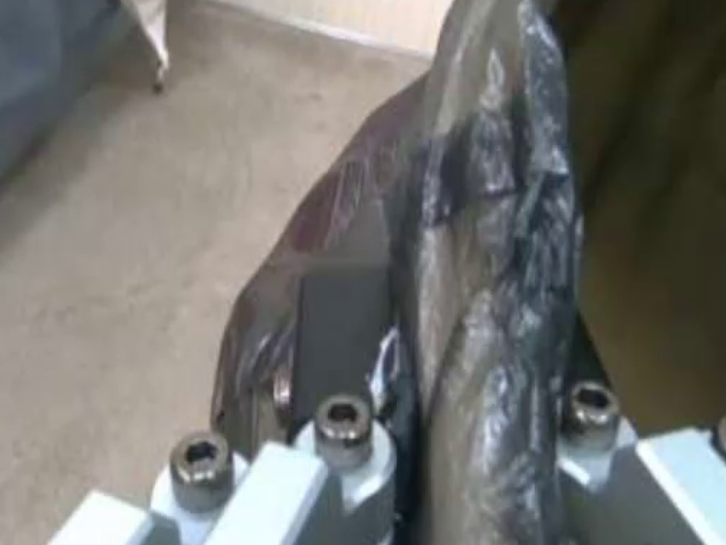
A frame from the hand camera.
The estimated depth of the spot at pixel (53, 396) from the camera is 24.3 in.
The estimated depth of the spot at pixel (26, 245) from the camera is 29.0 in.
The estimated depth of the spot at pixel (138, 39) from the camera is 40.3 in.
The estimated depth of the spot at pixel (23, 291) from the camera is 27.3 in.
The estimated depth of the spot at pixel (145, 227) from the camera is 31.2 in.
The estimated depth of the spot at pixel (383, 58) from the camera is 47.3 in.
